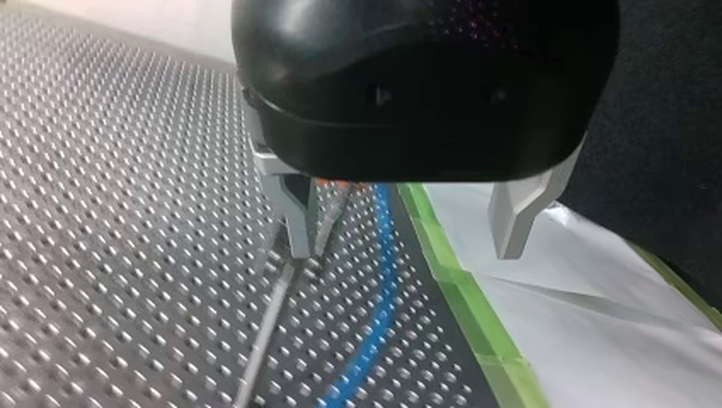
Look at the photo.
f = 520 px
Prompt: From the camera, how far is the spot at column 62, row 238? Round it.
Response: 0.37 m

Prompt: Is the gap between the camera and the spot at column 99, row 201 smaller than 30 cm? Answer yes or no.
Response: No

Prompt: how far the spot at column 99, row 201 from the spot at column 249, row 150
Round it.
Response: 0.20 m

